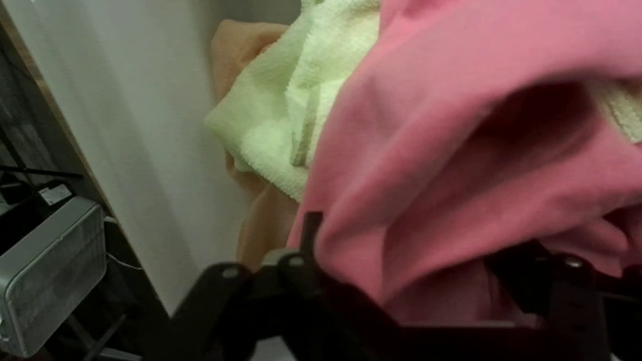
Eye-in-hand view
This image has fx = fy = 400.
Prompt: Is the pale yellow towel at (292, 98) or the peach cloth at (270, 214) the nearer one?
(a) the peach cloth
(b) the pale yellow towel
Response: b

